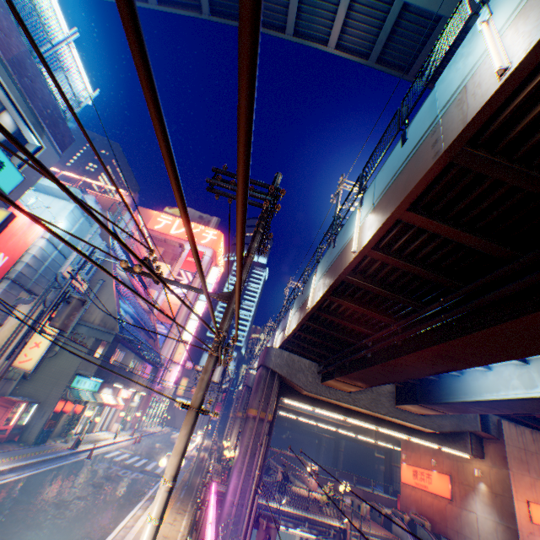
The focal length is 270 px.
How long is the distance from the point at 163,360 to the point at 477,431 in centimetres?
3595

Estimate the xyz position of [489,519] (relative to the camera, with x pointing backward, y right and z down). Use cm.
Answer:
(-1784, 1453, 1648)

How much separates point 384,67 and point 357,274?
15.0 metres

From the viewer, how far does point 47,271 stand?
1465 cm

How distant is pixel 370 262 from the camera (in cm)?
905

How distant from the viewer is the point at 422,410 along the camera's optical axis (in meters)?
18.0

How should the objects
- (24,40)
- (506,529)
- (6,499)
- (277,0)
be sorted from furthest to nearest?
(506,529)
(277,0)
(6,499)
(24,40)

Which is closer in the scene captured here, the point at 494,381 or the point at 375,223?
the point at 375,223

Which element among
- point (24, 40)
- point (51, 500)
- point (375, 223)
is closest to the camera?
point (375, 223)

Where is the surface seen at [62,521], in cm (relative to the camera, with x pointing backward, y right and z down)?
(-920, -705, 858)

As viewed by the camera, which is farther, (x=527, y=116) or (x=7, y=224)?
(x=7, y=224)

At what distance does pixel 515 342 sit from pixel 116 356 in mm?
26773

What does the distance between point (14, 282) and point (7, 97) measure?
26.6 feet

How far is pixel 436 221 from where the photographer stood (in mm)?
6602

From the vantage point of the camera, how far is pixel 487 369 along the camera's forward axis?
41.2 ft

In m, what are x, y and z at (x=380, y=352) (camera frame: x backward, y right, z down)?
(-11.98, 4.92, 3.65)

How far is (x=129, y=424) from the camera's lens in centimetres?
3130

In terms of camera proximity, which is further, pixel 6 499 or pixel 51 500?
pixel 51 500

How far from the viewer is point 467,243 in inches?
261

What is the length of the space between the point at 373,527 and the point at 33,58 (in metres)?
32.1

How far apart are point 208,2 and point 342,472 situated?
69.7m

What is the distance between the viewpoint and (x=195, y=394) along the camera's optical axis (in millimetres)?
4512

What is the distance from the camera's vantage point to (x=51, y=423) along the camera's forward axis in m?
16.8
